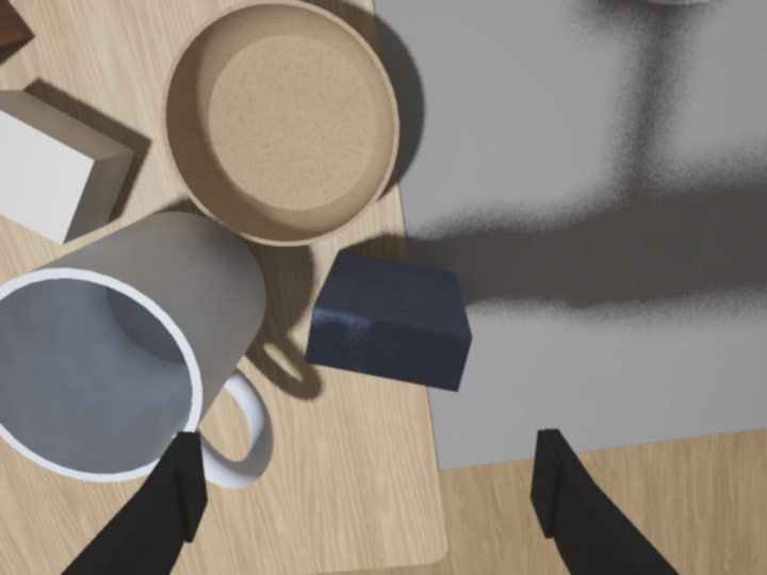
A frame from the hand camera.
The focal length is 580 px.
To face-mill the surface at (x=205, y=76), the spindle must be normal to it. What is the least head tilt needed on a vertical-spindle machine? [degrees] 59°
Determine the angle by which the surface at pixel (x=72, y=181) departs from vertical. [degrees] 90°
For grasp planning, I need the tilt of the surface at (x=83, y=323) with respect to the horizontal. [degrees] 90°
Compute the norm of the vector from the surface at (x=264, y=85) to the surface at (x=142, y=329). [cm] 13 centimetres
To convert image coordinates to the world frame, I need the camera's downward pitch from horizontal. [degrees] 71°
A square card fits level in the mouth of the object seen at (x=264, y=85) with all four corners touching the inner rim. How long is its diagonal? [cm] 8 centimetres
